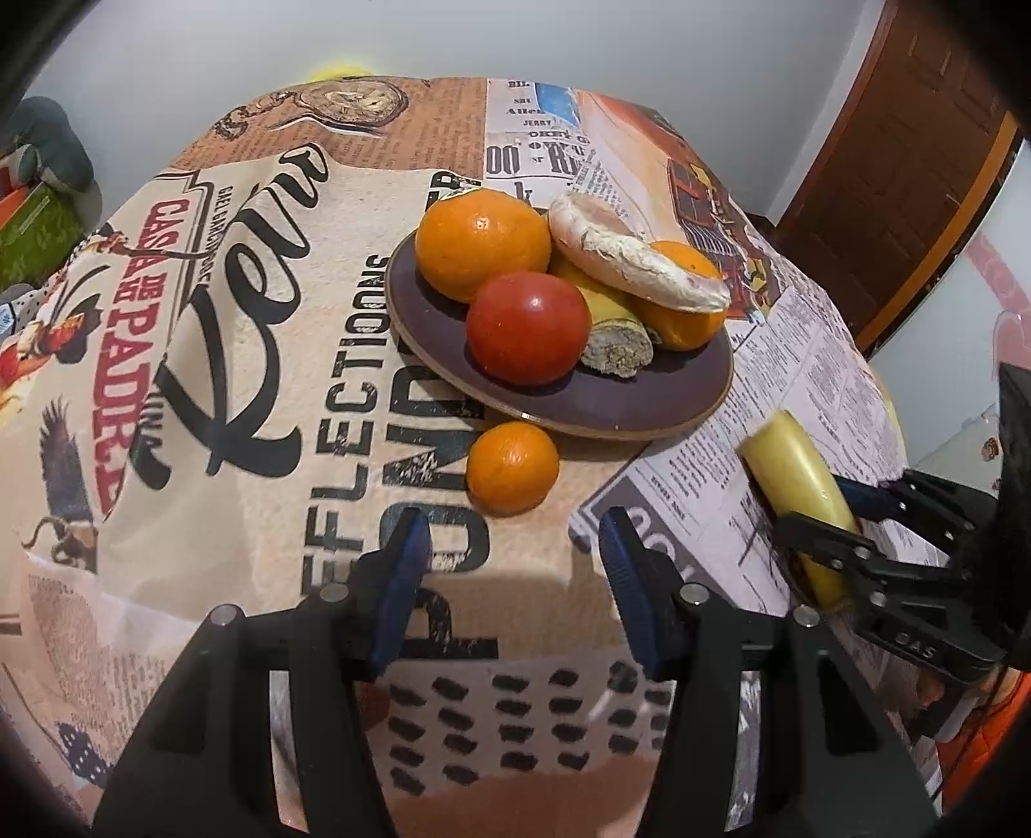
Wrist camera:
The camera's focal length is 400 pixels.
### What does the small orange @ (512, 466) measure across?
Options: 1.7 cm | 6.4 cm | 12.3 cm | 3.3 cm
3.3 cm

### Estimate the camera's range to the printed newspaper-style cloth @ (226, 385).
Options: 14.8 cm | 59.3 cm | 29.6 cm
14.8 cm

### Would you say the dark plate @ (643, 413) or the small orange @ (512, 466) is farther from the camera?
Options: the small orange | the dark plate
the dark plate

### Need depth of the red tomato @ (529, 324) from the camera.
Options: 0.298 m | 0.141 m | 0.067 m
0.141 m

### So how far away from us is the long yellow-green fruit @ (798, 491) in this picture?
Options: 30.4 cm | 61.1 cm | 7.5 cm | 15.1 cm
15.1 cm

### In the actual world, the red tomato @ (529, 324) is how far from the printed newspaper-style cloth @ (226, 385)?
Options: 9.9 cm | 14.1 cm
14.1 cm

